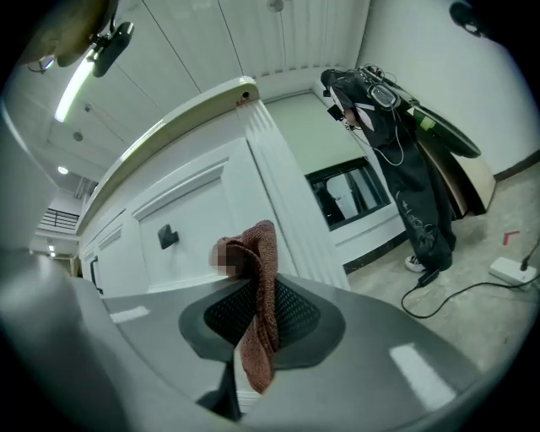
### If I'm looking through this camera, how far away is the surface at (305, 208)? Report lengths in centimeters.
That's 14.4 cm.

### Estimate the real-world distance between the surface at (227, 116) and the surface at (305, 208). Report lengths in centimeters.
Best guess: 22.0 cm.

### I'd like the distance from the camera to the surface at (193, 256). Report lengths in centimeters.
15.4 cm.

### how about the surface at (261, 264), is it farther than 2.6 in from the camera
yes

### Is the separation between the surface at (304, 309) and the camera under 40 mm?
no

